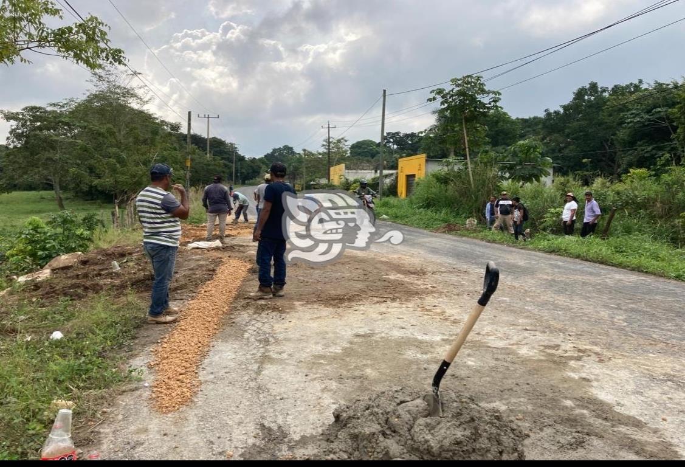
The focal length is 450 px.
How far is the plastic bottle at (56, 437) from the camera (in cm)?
246.7
